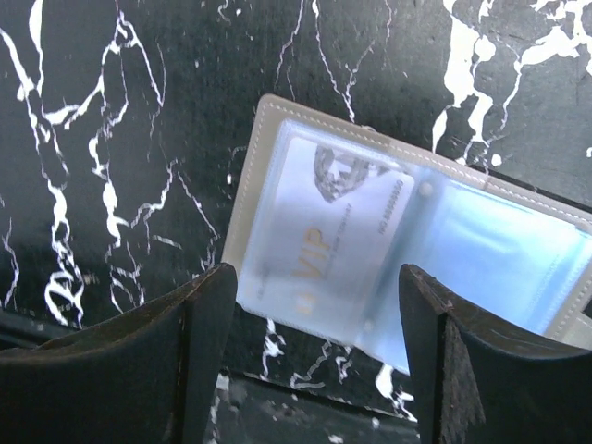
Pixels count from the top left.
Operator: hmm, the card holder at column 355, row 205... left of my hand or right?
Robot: right
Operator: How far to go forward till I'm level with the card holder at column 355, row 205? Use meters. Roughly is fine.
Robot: 0.04
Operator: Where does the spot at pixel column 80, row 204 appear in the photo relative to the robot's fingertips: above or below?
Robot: above
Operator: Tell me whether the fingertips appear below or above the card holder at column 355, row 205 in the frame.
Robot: below
